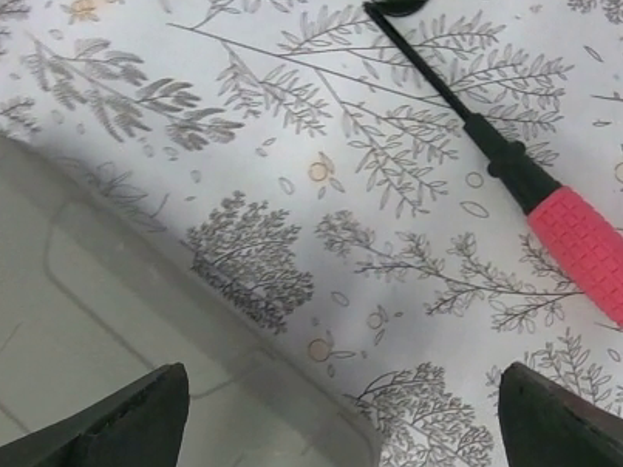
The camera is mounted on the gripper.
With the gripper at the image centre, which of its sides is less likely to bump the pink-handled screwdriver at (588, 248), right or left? left
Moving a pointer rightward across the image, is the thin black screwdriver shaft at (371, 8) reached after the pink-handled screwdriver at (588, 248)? no
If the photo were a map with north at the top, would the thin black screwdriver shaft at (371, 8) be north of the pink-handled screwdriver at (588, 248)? yes
